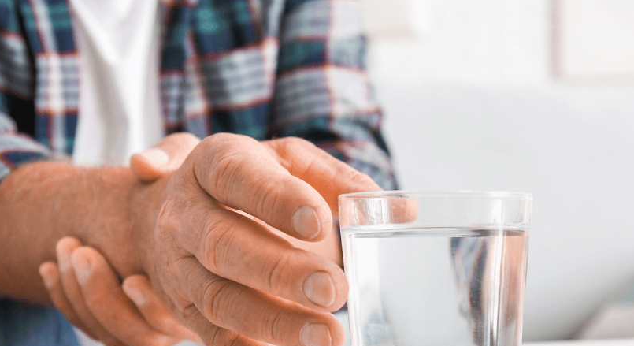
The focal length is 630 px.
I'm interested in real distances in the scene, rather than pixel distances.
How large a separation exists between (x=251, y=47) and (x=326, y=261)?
30.5 inches

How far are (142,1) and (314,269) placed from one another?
0.87 m

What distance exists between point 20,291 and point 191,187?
42cm

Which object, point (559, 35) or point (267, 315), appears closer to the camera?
point (267, 315)

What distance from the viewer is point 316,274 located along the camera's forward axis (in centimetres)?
27

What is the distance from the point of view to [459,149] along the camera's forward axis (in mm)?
1440

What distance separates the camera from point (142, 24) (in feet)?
3.36

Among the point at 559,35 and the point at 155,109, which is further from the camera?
the point at 559,35

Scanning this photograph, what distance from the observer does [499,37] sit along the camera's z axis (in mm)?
1608

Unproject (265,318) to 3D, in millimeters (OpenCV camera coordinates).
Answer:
(-25, 69, 301)

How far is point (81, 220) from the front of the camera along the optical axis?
22.1 inches

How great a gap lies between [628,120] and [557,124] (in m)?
0.18

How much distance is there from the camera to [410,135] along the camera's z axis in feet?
4.77

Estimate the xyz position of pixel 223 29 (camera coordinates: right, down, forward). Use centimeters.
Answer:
(-15, -23, 102)

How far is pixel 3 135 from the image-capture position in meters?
0.74

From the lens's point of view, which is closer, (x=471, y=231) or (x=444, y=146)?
(x=471, y=231)

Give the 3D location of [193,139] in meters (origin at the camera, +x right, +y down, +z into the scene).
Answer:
(-0.10, -0.03, 0.50)

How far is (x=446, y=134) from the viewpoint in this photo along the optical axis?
145 centimetres

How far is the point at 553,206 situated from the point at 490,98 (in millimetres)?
295

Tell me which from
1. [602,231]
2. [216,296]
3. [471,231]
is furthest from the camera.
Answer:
[602,231]

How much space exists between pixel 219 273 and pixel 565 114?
1341mm

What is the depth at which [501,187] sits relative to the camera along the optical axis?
1.46m

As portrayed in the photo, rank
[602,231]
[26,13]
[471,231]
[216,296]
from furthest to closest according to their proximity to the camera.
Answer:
[602,231] → [26,13] → [216,296] → [471,231]
